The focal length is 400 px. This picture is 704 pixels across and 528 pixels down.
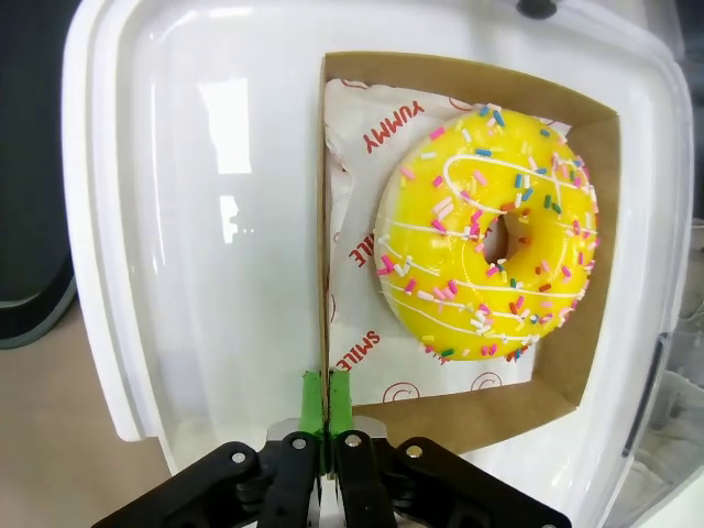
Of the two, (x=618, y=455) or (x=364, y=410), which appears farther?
(x=618, y=455)

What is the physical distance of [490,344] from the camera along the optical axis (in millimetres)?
138

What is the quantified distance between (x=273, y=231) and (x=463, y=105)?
0.286ft

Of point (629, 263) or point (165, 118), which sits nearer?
point (165, 118)

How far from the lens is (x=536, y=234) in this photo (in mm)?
133

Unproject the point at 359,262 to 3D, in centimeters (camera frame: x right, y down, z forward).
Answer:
(0.3, -0.4, 15.2)

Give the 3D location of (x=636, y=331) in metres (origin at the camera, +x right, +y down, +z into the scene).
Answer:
(0.185, 0.039, 0.210)

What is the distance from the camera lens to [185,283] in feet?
0.459

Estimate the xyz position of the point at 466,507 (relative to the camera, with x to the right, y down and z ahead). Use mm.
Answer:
(26, 54, 77)

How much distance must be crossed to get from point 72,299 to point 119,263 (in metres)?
0.033

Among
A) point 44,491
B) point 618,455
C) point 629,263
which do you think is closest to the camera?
point 44,491

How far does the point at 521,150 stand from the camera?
12.1cm

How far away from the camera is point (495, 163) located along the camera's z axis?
12.1 cm

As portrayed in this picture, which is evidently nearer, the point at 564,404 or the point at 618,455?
the point at 564,404

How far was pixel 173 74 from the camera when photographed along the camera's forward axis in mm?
120

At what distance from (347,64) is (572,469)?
287 millimetres

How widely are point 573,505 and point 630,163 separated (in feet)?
0.848

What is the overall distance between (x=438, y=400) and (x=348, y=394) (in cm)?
6.4

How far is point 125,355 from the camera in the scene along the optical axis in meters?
0.122

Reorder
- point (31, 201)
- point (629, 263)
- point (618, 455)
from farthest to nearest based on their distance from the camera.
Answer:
point (618, 455) → point (629, 263) → point (31, 201)

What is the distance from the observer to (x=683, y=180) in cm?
17.5

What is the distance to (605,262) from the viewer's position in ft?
0.475

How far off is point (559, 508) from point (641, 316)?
6.37 inches
